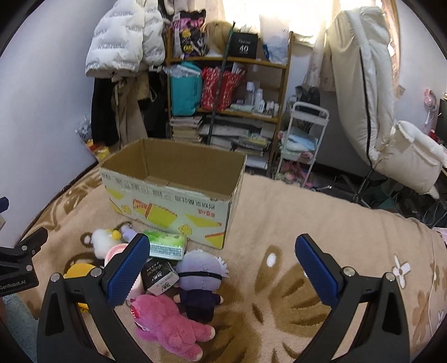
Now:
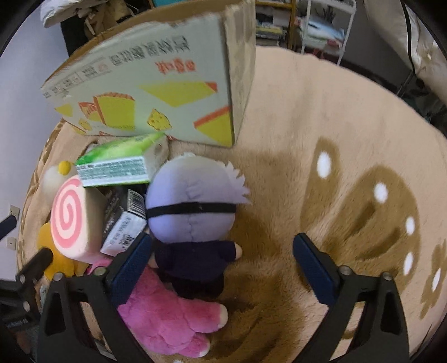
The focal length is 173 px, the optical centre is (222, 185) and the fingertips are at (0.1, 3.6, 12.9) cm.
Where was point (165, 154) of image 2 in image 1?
[185, 247]
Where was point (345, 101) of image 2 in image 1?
[292, 220]
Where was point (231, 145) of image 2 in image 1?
[221, 248]
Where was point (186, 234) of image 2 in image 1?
[200, 285]
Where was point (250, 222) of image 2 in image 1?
[228, 286]
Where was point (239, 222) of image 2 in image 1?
[222, 286]
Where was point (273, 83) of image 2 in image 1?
[248, 210]
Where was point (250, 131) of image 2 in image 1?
[231, 241]
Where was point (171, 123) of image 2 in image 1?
[192, 232]
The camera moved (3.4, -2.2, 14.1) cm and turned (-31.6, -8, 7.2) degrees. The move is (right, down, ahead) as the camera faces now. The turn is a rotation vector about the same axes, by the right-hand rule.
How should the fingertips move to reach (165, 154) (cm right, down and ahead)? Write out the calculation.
Match in image 1: (185, 247)
Lens distortion: small
With the camera's turn undone = (185, 247) rotated by (31.6, 8, -7.2) degrees = (213, 151)
Disparity in x = 213 - 165 = 48 px
Pixels from centre = 213 - 222 = -9 px
Depth = (focal length * move right - pixels from centre * move ahead) / disparity = (173 * 3.4 - (-9) * 14.1) / 48 = (588.2 - (-126.9)) / 48 = 715.1 / 48 = 14.9 cm
Right of the camera: about -5.2 cm
Down from the camera: about -2.8 cm
From the fingertips = (right, down, depth) - fingertips = (-5.2, -2.8, 14.9) - (0.1, 3.6, 12.9) = (-5.3, -6.4, 2.0) cm
Would the fingertips close on that exact spot? no
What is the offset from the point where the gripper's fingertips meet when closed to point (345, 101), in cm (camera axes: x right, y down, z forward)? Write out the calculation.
Match in image 1: (292, 220)
Lens distortion: too large to triangulate
Depth by eye: about 16.8 cm
Right of the camera: about 16.6 cm
Down from the camera: about -11.4 cm
From the fingertips = (right, down, depth) - fingertips = (16.6, -11.4, 16.8) - (0.1, 3.6, 12.9) = (16.5, -15.0, 3.9) cm
Would the fingertips close on that exact spot? no
